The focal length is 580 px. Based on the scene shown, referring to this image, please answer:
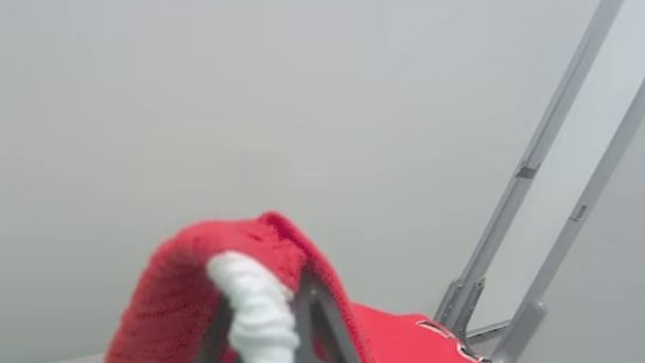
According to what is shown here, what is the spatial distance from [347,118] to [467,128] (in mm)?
295

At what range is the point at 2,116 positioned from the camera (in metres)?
0.536

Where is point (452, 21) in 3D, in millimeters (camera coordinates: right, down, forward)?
(190, -232, 889)

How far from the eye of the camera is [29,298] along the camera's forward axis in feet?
2.043

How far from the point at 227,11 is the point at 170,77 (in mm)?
96

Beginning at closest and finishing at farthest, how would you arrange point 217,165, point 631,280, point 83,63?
point 83,63
point 217,165
point 631,280

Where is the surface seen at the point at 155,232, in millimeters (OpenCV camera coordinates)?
(-207, 62, 699)

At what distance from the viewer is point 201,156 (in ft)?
2.292

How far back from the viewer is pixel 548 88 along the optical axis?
1.120 metres

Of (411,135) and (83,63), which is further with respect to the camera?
(411,135)

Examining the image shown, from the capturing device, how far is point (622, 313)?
87.7 centimetres

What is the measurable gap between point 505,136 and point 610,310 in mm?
371

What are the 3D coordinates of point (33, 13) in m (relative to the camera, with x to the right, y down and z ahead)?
(-0.260, -0.151, 0.521)

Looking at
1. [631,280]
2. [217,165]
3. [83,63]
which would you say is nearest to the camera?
[83,63]

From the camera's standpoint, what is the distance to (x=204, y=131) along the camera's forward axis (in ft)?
2.255

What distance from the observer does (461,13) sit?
893 millimetres

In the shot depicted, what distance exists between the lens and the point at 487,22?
938 millimetres

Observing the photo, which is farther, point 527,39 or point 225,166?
point 527,39

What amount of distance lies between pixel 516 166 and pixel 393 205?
0.285 metres

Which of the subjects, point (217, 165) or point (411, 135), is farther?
point (411, 135)

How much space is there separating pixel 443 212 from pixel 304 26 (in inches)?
20.10

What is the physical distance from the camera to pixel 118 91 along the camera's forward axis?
60.2 centimetres

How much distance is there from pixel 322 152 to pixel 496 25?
1.196 feet
